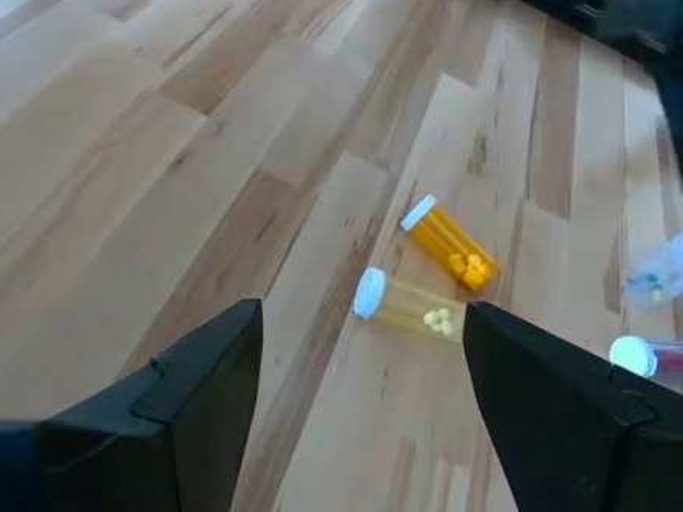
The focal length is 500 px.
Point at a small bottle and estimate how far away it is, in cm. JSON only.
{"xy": [676, 269], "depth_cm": 32.6}
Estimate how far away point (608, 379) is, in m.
0.070
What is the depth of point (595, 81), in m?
0.506
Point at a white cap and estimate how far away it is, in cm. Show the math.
Pixel: (371, 288)
Endpoints: (361, 318), (377, 269)
Size in pixels = √((377 − 361)² + (318 − 269)²) = 52 px
Physical size ≈ 2.8 cm
Distance = focal length × physical size / size in pixels = 500 × 2.8 / 52 = 26.9 cm
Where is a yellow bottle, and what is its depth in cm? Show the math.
Pixel: (428, 225)
Endpoints: (413, 208), (485, 284)
Size in pixels = √((485 − 413)² + (284 − 208)²) = 105 px
Physical size ≈ 6.4 cm
Distance = focal length × physical size / size in pixels = 500 × 6.4 / 105 = 30.5 cm
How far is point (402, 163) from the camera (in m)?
0.356
